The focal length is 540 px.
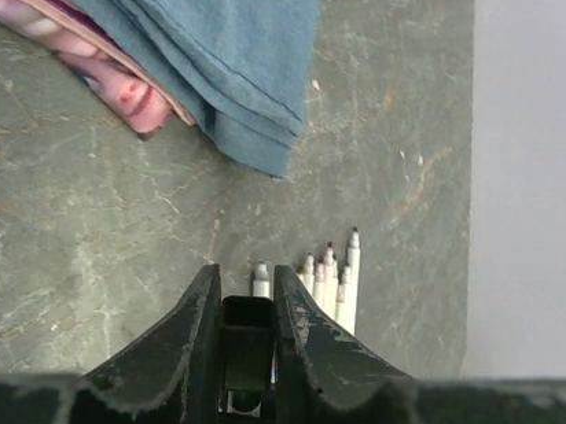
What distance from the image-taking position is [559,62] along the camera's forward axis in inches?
25.78

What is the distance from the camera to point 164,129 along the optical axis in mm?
243

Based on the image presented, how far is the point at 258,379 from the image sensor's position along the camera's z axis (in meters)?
0.130

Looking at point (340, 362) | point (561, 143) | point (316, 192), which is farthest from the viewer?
point (561, 143)

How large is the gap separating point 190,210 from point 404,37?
311 millimetres

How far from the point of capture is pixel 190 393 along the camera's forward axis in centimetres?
7.0

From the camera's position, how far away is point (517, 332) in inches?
27.99

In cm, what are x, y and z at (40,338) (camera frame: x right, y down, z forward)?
(-9.0, 4.7, 19.5)

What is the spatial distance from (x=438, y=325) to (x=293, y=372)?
21.83 inches

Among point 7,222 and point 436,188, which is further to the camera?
point 436,188

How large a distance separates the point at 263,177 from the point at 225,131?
0.069 metres

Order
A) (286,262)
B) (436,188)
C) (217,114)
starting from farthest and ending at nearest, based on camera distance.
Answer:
(436,188) > (286,262) > (217,114)

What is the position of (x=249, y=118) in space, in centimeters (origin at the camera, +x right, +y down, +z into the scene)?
(-1.6, -4.3, 24.8)

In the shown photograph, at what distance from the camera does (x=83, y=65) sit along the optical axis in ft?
0.645

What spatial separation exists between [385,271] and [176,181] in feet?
0.857

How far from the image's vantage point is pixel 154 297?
24.2cm

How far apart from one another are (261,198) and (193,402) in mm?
242

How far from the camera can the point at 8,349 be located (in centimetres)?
18.4

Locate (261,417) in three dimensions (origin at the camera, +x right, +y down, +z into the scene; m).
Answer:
(-0.006, 0.055, 0.144)

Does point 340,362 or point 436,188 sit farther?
point 436,188

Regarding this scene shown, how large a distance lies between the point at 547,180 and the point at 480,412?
712 millimetres

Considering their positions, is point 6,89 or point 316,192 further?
point 316,192

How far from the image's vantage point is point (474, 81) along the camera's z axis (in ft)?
2.350
